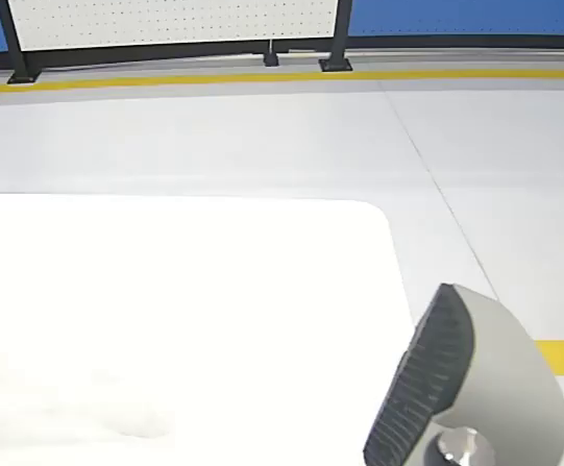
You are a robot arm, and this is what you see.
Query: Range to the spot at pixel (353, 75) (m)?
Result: 2.35
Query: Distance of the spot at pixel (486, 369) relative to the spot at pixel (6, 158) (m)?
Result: 2.01
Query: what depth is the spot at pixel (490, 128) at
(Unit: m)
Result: 2.03
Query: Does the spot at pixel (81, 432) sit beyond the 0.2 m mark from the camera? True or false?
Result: true
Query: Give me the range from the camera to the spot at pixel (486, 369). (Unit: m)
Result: 0.09
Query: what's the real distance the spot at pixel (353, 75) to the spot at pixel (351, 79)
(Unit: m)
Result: 0.04
